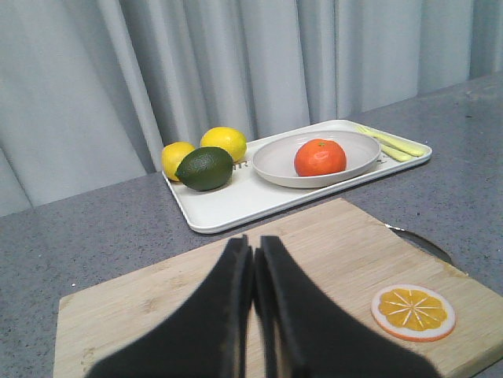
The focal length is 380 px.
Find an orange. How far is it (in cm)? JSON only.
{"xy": [320, 157], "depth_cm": 51.0}
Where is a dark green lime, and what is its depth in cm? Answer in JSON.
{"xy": [205, 169], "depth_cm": 55.2}
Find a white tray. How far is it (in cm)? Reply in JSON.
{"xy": [248, 198], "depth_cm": 54.1}
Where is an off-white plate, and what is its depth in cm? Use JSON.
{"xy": [273, 161], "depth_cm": 65.1}
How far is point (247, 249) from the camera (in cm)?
10.9
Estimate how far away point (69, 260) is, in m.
0.470
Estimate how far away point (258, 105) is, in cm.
77.8
